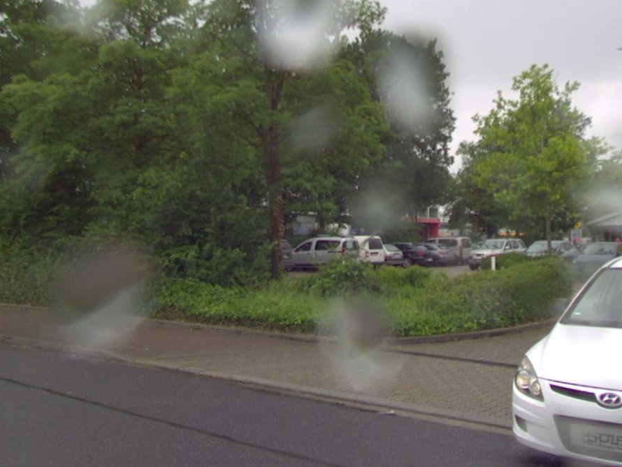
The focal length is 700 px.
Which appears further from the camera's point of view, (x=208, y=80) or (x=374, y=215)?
(x=374, y=215)

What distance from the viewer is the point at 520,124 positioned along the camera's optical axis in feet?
98.5

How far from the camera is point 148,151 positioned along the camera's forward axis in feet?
54.6

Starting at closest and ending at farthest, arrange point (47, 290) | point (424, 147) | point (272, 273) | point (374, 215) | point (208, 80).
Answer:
1. point (208, 80)
2. point (272, 273)
3. point (47, 290)
4. point (374, 215)
5. point (424, 147)

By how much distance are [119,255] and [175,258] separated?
176cm

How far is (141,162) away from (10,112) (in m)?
4.72

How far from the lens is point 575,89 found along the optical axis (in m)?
29.2

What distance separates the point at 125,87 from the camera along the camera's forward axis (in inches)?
741

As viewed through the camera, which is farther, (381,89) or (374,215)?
(374,215)

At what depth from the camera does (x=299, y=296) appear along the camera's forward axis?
43.9ft

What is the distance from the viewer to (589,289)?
19.9 feet

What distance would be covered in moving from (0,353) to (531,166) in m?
20.8

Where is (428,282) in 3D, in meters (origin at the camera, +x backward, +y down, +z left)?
(-11.70, 0.80, -1.99)

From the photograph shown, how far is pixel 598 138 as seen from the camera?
2724 cm

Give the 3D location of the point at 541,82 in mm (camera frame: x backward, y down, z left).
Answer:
(-28611, -6074, -9600)

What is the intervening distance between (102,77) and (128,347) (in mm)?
7783

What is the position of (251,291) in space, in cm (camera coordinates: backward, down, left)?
(-1408, 112, 115)

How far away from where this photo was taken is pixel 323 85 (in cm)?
1463

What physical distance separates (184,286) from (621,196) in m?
19.5

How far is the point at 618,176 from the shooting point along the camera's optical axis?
27.0 metres

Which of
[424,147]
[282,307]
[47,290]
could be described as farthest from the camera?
[424,147]

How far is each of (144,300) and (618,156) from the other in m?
20.8

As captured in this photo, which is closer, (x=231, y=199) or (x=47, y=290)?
(x=231, y=199)
